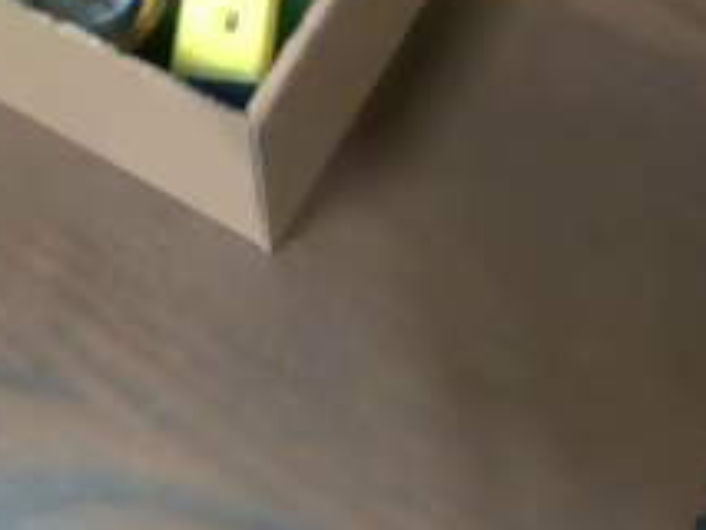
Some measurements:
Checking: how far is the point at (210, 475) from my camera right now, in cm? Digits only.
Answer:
30.8
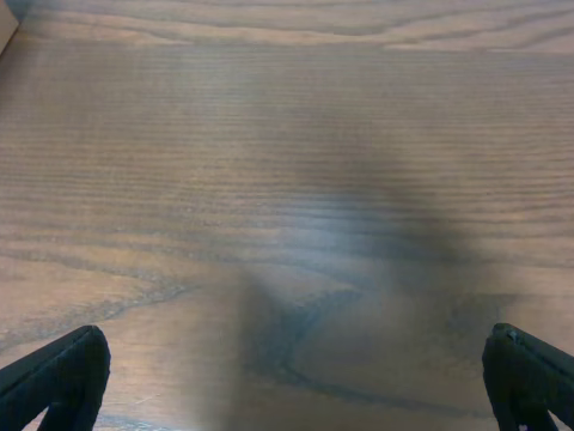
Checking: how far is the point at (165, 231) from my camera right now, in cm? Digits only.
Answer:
20.7
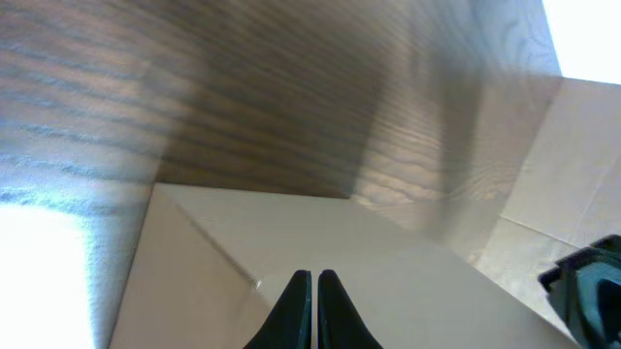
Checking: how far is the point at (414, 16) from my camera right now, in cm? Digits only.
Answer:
28.2
